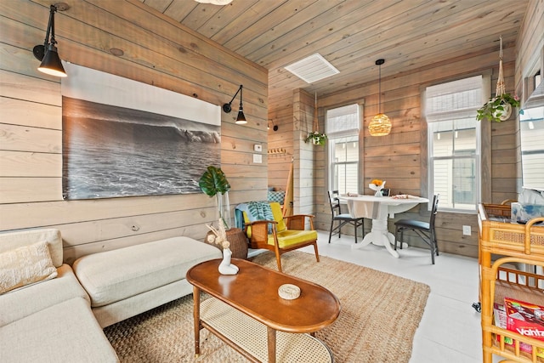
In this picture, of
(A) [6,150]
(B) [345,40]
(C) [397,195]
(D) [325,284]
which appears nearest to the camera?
(A) [6,150]

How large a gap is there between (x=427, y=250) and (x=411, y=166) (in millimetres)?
1357

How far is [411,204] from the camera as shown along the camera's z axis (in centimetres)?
329

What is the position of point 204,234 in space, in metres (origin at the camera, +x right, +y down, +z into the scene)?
(-0.86, 0.67, 2.90)

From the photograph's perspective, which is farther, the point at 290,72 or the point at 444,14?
the point at 290,72

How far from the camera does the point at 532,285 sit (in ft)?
6.45

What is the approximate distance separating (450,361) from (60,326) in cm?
218

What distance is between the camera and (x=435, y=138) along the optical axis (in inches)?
144

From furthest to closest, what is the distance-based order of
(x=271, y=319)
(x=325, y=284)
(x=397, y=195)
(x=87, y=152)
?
1. (x=397, y=195)
2. (x=325, y=284)
3. (x=87, y=152)
4. (x=271, y=319)

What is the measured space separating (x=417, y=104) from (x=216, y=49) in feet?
10.7

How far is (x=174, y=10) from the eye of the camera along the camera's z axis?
8.05ft

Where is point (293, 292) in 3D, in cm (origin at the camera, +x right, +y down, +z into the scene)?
(12, 61, 126)

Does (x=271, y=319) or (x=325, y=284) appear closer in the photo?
(x=271, y=319)

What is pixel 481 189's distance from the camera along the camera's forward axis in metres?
3.21

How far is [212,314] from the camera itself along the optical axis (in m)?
1.51

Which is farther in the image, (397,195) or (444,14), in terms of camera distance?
(397,195)

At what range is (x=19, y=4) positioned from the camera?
172 centimetres

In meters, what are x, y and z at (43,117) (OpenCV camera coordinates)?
(-1.81, -0.50, 1.81)

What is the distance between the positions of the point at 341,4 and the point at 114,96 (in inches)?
95.1

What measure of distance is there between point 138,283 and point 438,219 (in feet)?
13.2

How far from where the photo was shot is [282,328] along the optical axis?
1.00m

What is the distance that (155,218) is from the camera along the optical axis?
8.01 feet

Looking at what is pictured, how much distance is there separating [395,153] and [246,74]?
111 inches
